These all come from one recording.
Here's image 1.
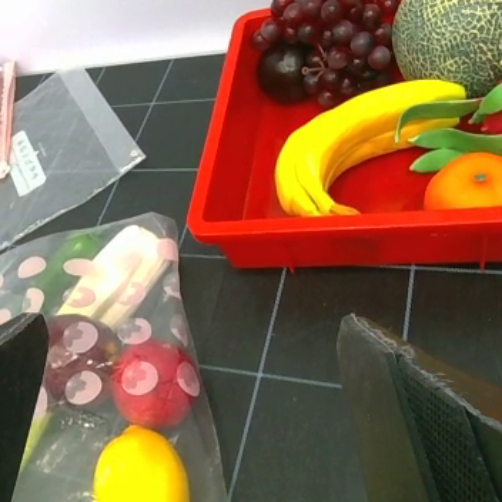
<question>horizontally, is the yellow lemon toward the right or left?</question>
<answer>left</answer>
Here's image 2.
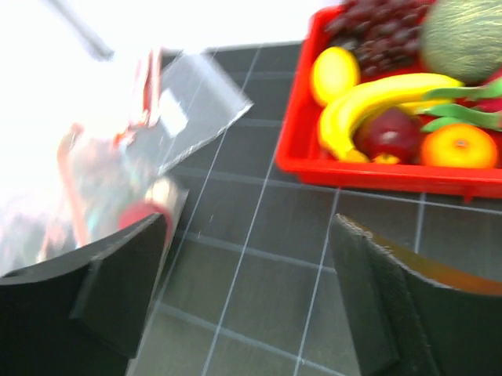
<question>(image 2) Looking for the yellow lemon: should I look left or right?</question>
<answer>right</answer>
